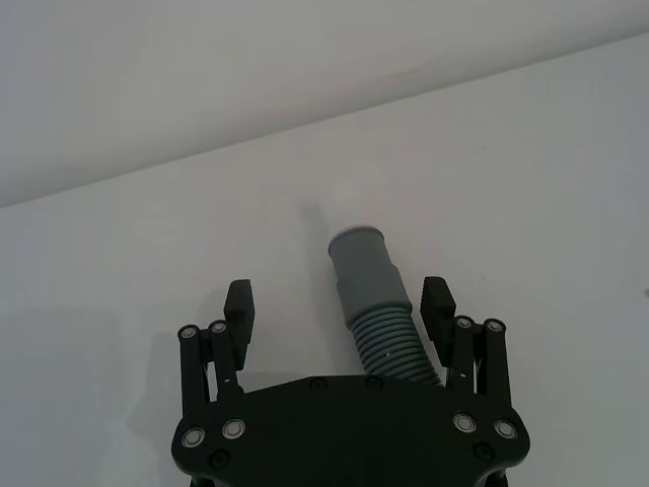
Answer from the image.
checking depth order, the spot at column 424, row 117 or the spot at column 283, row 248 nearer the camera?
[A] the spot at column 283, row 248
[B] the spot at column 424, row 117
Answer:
[A] the spot at column 283, row 248
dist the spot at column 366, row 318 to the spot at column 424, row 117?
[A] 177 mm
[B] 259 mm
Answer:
[A] 177 mm
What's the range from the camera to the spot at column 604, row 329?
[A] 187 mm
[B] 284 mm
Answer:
[A] 187 mm
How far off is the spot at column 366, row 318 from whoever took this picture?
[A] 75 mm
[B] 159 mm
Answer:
[B] 159 mm
